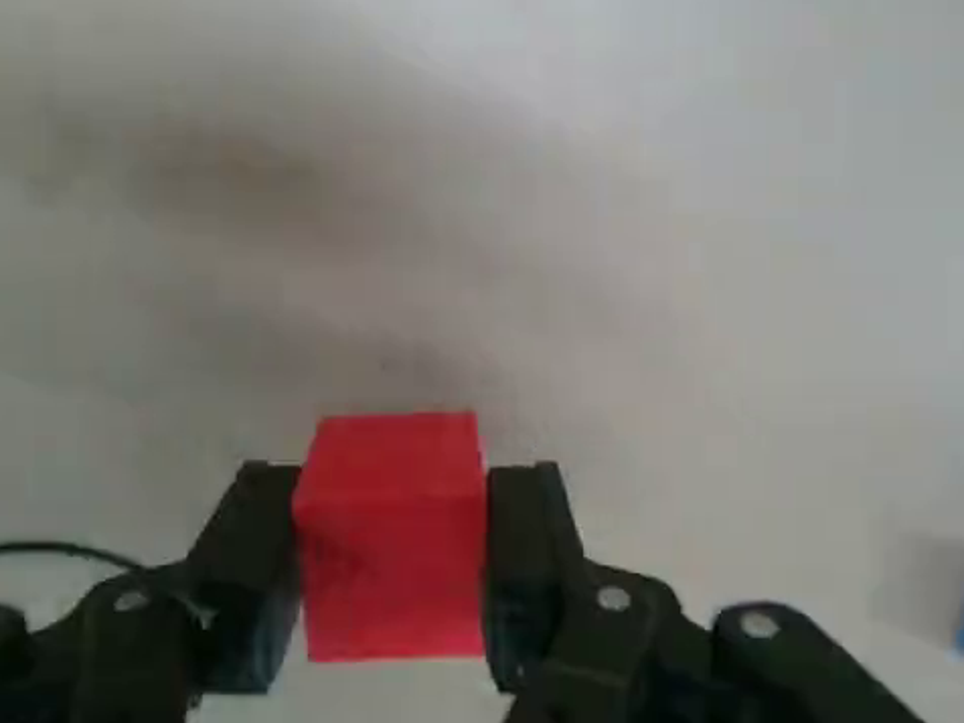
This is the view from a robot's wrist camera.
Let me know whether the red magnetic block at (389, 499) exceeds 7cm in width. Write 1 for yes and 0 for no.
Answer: 0
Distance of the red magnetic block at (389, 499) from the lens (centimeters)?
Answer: About 12.4cm.
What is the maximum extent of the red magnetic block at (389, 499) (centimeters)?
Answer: About 4.4cm.
